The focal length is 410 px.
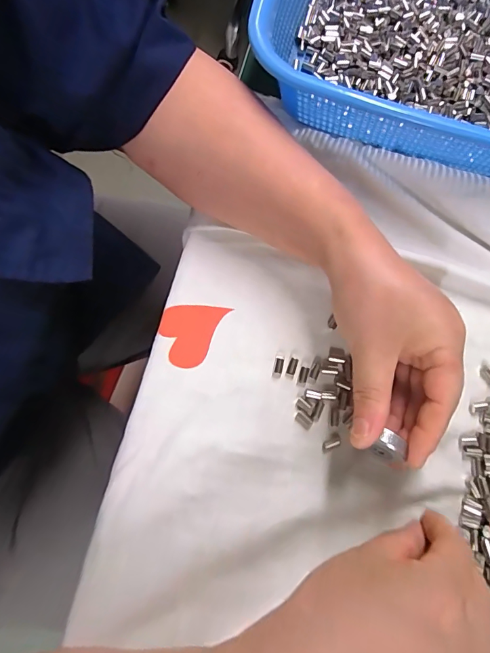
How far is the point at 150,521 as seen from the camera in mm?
282

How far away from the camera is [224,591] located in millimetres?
271

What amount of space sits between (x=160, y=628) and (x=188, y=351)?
147mm

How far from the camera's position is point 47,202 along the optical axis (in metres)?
0.25

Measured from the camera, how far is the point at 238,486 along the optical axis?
278 millimetres

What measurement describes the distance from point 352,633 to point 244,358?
0.488 feet

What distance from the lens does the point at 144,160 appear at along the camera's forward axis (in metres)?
0.28

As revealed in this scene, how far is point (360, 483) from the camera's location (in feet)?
0.86

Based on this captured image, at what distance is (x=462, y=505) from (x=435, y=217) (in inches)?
7.32

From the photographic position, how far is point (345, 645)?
0.623ft

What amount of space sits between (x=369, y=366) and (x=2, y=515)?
36.1 centimetres

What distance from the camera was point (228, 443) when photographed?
280mm

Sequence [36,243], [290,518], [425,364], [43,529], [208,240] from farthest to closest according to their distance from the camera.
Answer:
[43,529], [208,240], [290,518], [36,243], [425,364]

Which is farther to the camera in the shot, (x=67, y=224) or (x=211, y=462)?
(x=211, y=462)

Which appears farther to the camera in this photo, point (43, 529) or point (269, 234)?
point (43, 529)

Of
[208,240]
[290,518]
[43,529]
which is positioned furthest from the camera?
[43,529]

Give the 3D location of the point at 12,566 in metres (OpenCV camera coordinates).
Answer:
(-0.176, 0.182, 0.419)

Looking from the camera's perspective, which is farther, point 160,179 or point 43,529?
point 43,529

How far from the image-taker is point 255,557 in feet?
0.89

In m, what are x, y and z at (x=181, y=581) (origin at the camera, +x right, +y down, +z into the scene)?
(-0.029, 0.138, 0.275)

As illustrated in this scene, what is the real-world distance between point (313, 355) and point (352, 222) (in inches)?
3.92

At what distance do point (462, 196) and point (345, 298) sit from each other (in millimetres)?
120

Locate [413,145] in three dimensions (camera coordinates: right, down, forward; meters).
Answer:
(0.122, -0.131, 0.255)
